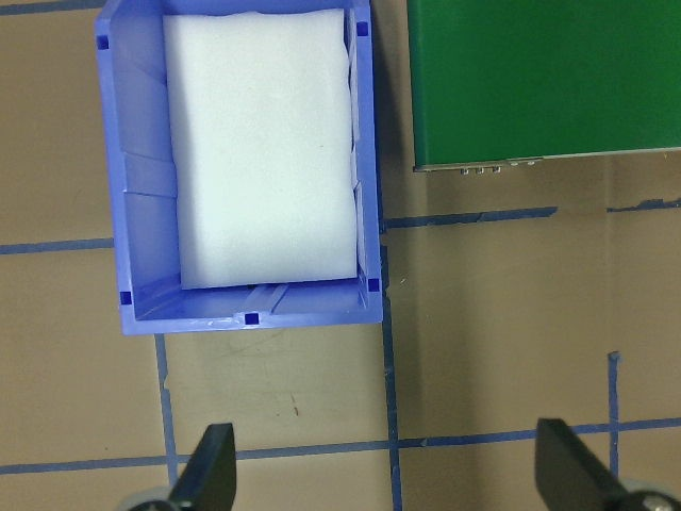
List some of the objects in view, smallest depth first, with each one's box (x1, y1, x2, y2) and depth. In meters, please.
1. blue plastic bin: [96, 0, 382, 334]; 0.396 m
2. white foam sheet: [164, 10, 356, 289]; 0.469 m

